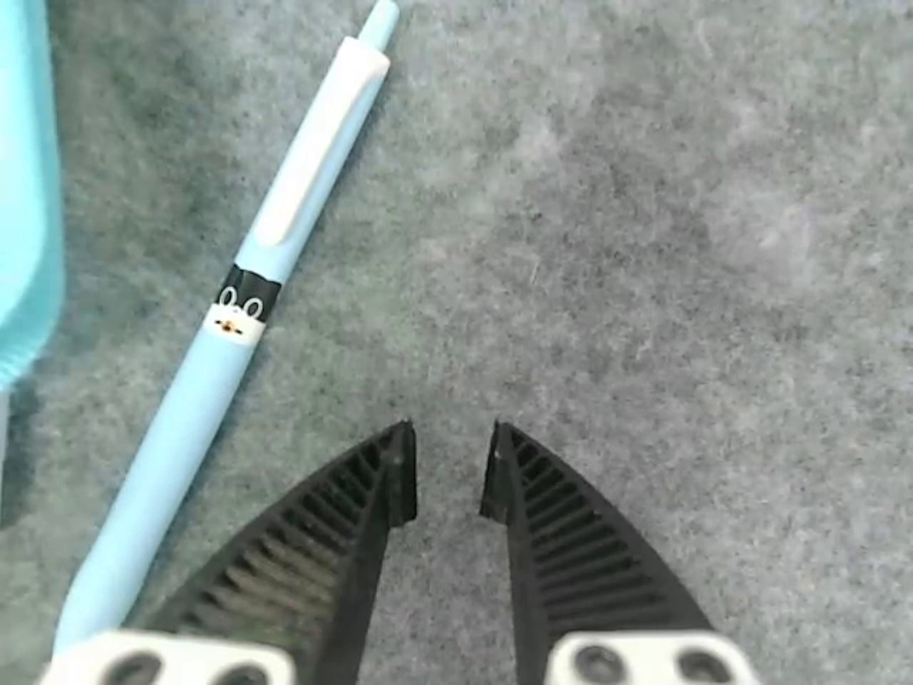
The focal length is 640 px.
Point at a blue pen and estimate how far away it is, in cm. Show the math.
Location: (106, 585)
Edge pixels: (206, 318), (256, 342)
Size in pixels = √((256 − 206)² + (342 − 318)²) = 55 px
Physical size ≈ 1.0 cm
Depth = focal length × physical size ÷ size in pixels = 640 × 1.0 ÷ 55 = 11.6 cm
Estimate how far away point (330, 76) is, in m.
0.131
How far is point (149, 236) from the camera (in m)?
0.130
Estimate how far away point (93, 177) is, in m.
0.129
